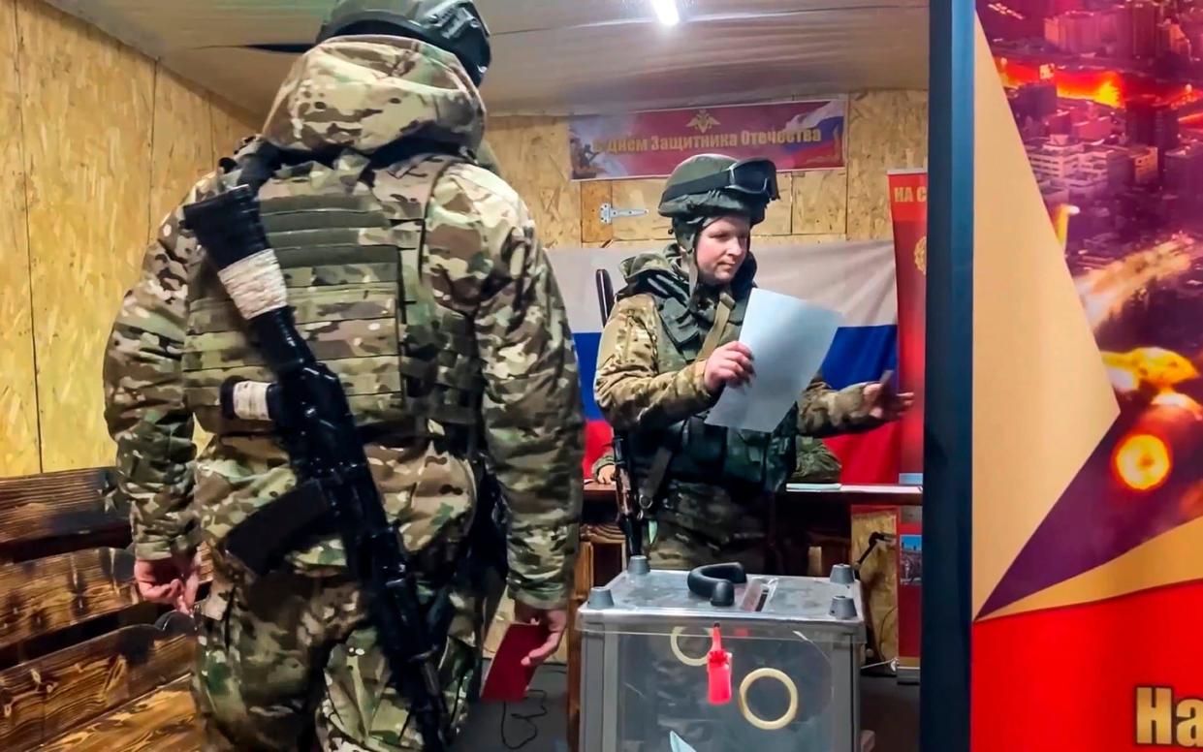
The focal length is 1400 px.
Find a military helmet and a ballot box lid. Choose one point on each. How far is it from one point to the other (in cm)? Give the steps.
Military helmet: pixel (719, 188), depth ≈ 305.4 cm
Ballot box lid: pixel (739, 606), depth ≈ 225.3 cm
Difference in the image plane ≈ 78.1 cm
Depth difference = 305.4 - 225.3 = 80.1 cm
Straight-line distance = sqrt(difference in the image plane^2 + depth difference^2) = sqrt(78.1^2 + 80.1^2) = 111.9 cm
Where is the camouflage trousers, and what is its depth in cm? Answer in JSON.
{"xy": [310, 668], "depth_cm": 213.0}
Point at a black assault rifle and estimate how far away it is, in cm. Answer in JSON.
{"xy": [620, 454], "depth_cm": 323.3}
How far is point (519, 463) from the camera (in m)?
2.164
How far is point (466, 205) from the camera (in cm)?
213.4
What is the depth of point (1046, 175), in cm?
177.5
